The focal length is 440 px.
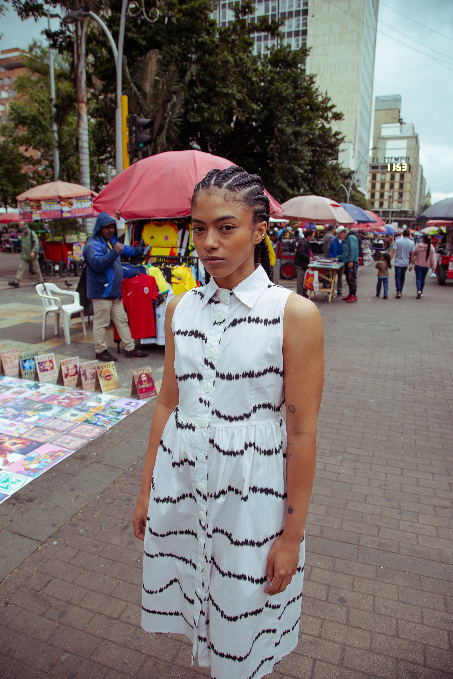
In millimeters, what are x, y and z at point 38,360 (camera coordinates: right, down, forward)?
(-2334, 259, 5457)

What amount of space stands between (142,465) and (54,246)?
13926mm

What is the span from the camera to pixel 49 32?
543 inches

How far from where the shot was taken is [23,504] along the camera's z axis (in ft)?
10.5

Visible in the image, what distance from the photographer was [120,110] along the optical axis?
8.95m

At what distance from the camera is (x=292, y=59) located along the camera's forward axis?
17.9 meters

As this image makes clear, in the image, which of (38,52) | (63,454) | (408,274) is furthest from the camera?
(38,52)

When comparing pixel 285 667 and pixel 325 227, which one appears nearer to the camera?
pixel 285 667

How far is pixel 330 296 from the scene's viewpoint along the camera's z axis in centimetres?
1234

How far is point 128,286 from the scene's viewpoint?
6277 mm

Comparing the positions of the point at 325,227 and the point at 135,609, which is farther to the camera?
the point at 325,227

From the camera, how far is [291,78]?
1775 centimetres

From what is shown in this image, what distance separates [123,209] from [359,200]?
2681 inches

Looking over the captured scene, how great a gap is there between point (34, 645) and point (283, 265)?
14541mm

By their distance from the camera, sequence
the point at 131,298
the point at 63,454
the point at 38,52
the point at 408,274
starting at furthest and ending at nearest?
the point at 38,52 → the point at 408,274 → the point at 131,298 → the point at 63,454

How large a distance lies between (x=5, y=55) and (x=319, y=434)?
81.5 metres

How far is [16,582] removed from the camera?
8.20 feet

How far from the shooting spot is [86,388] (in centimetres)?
523

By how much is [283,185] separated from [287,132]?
195 centimetres

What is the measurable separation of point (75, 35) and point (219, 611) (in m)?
15.0

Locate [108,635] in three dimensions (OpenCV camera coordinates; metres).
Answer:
(-0.58, 1.46, 2.17)

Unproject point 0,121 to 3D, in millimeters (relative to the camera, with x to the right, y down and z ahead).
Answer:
(-28874, -27855, 56000)

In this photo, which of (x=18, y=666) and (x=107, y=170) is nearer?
(x=18, y=666)
